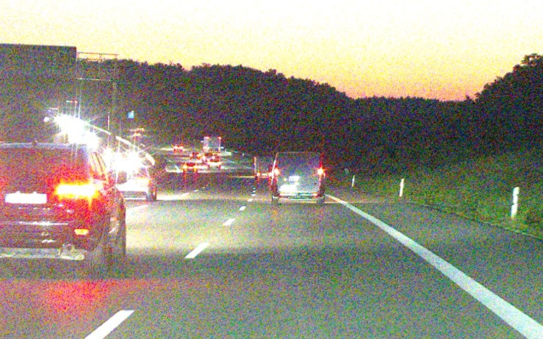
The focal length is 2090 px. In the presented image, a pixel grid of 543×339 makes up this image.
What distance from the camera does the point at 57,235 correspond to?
24476 millimetres

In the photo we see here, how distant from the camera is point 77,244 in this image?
2455 cm

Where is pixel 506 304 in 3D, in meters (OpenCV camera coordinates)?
(2.53, 1.45, 22.42)

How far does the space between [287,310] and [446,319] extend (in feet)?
6.20

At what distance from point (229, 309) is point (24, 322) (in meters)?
2.95

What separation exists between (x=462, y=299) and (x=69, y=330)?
6.16 m

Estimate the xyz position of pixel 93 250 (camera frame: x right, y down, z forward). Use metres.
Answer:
(-2.10, 0.96, 24.70)

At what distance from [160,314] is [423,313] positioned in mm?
2649

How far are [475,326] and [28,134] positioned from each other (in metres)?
7.35

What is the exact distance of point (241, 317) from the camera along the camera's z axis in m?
20.4

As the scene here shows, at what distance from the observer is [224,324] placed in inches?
763

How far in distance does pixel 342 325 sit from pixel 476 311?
8.13 feet

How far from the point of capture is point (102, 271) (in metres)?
25.2

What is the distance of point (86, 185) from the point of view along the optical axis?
80.9ft

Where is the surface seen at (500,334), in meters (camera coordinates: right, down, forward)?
(2.04, 1.46, 18.60)

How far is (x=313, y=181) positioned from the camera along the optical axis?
75.6 meters

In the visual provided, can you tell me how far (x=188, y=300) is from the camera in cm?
2261

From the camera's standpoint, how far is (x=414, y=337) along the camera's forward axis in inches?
717
